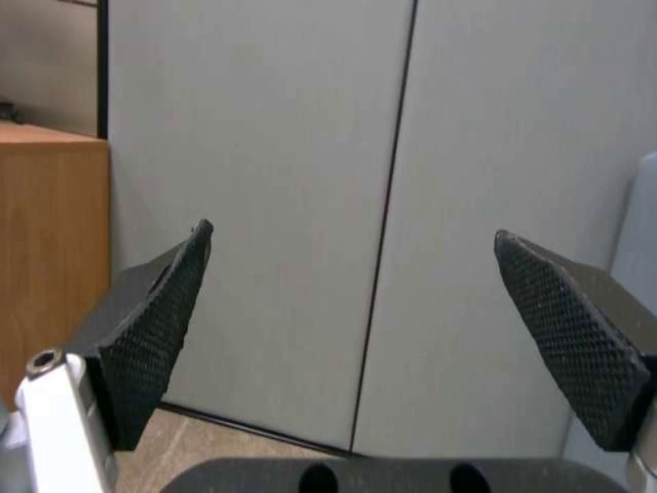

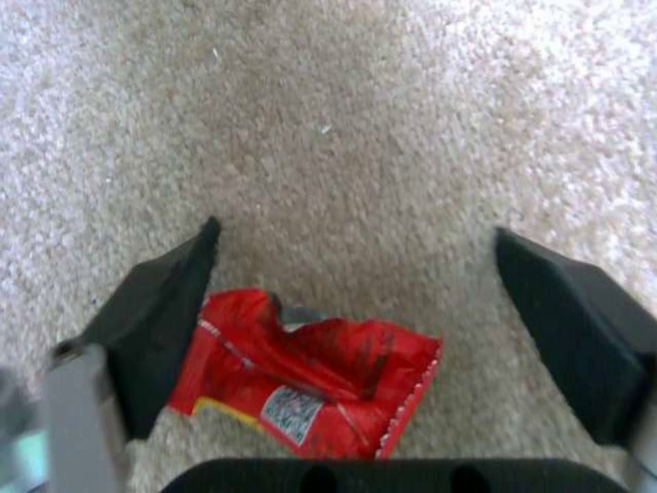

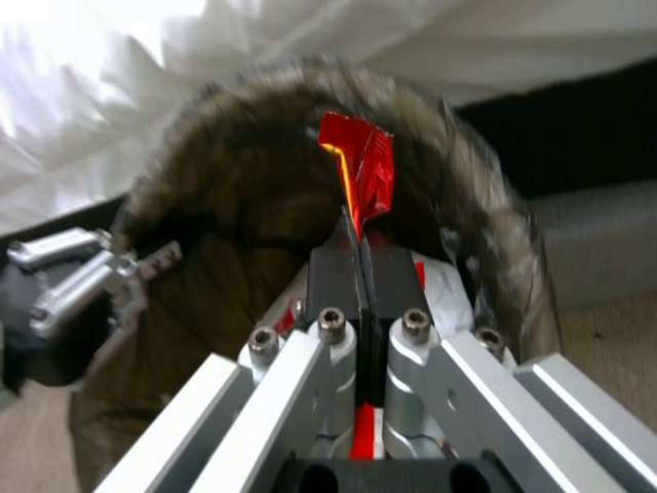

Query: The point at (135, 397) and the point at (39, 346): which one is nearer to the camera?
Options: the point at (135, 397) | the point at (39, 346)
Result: the point at (39, 346)
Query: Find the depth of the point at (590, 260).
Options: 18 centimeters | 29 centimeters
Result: 29 centimeters
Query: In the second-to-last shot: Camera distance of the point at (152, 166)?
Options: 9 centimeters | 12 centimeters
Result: 12 centimeters
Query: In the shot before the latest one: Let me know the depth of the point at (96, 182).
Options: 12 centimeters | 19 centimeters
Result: 12 centimeters
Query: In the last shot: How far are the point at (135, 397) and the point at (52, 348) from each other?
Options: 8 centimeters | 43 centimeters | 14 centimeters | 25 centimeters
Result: 8 centimeters
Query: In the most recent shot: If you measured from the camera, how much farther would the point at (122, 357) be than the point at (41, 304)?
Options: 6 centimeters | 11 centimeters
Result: 6 centimeters
